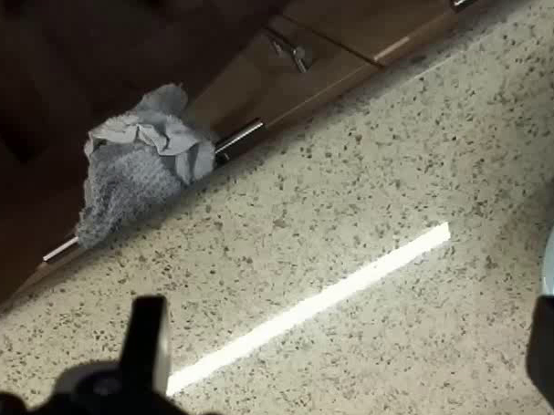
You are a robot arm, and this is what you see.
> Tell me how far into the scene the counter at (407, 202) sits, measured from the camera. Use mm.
458
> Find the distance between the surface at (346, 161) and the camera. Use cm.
44.1
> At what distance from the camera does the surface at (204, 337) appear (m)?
0.469
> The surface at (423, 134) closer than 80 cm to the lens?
yes
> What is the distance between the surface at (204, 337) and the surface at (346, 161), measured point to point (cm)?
15.8
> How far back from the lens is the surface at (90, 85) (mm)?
1272
